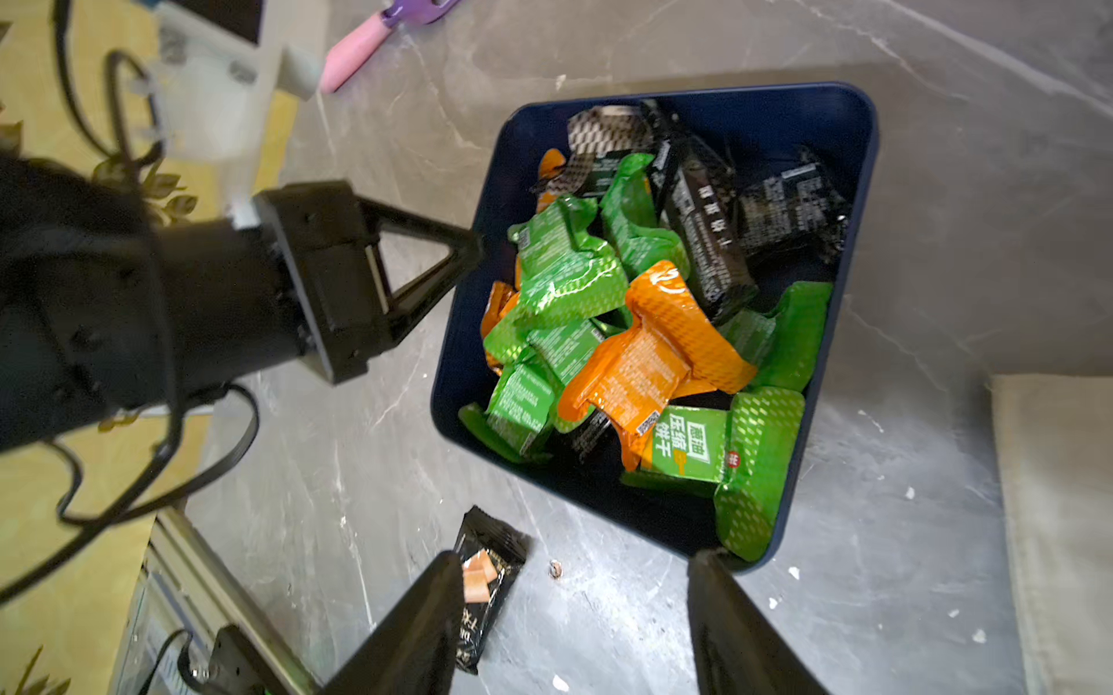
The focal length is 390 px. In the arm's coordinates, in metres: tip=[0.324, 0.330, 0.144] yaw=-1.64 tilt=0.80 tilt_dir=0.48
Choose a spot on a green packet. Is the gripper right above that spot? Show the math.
Green packet: pixel (767, 411)
Going straight down, the gripper lands at: (680, 501)
Offset right in the image ~ 0.043 m
Offset up in the image ~ 0.041 m
Image right, in the arm's axes = (cos(yaw), sin(yaw)) = (cos(-1.64), sin(-1.64)) = (-0.069, -0.998)
Image up, in the arm's axes = (-sin(yaw), cos(yaw)) = (0.998, -0.069)
Move = offset right * image right + offset up * image up = 0.043 * (-0.069, -0.998) + 0.041 * (0.998, -0.069) = (0.038, -0.046) m
Target = tip + move = (0.324, 0.330) + (0.038, -0.046) = (0.362, 0.284) m
Distance to move = sqrt(0.038**2 + (-0.046)**2) = 0.060 m
Lined up (within 0.02 m)? 0.060 >= 0.02, so no
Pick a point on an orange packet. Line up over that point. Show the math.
Orange packet: pixel (670, 358)
Going straight down, the gripper lands at: (680, 501)
Offset right in the image ~ 0.007 m, after correcting for the viewing angle (in raw pixels, the point is left of the landing spot)
Offset up in the image ~ 0.064 m
Image right, in the arm's axes = (cos(yaw), sin(yaw)) = (cos(-1.64), sin(-1.64)) = (-0.069, -0.998)
Image up, in the arm's axes = (-sin(yaw), cos(yaw)) = (0.998, -0.069)
Move = offset right * image right + offset up * image up = 0.007 * (-0.069, -0.998) + 0.064 * (0.998, -0.069) = (0.063, -0.011) m
Target = tip + move = (0.324, 0.330) + (0.063, -0.011) = (0.387, 0.319) m
Distance to move = sqrt(0.063**2 + (-0.011)**2) = 0.064 m
Already lined up (within 0.02 m)? 0.064 >= 0.02, so no
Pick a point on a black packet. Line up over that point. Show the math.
Black packet: pixel (690, 172)
Going straight down, the gripper lands at: (680, 501)
Offset right in the image ~ 0.020 m
Offset up in the image ~ 0.141 m
Image right, in the arm's axes = (cos(yaw), sin(yaw)) = (cos(-1.64), sin(-1.64)) = (-0.069, -0.998)
Image up, in the arm's axes = (-sin(yaw), cos(yaw)) = (0.998, -0.069)
Move = offset right * image right + offset up * image up = 0.020 * (-0.069, -0.998) + 0.141 * (0.998, -0.069) = (0.139, -0.030) m
Target = tip + move = (0.324, 0.330) + (0.139, -0.030) = (0.463, 0.300) m
Distance to move = sqrt(0.139**2 + (-0.030)**2) = 0.142 m
Already lined up (within 0.02 m)? 0.142 >= 0.02, so no
